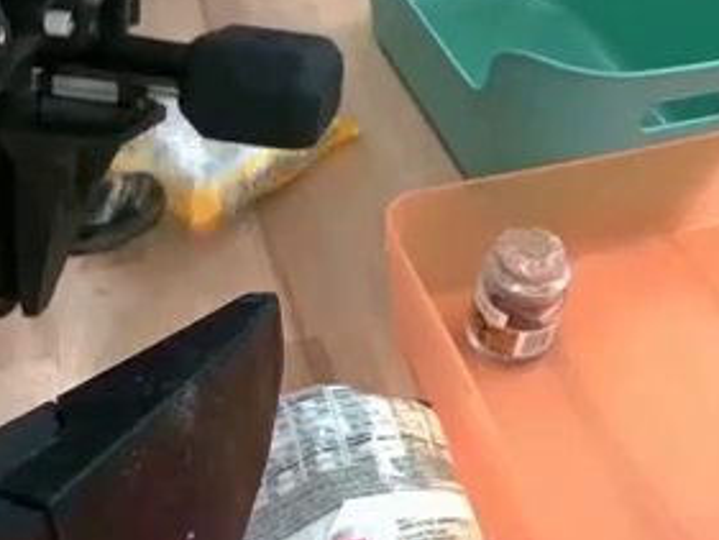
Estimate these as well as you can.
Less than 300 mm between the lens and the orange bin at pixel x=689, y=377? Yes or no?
no
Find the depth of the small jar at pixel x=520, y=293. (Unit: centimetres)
35.2
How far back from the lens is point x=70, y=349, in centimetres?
38.5
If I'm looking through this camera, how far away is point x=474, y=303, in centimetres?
38.1
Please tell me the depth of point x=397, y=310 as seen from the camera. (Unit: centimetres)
38.4
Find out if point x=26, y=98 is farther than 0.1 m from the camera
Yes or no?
yes
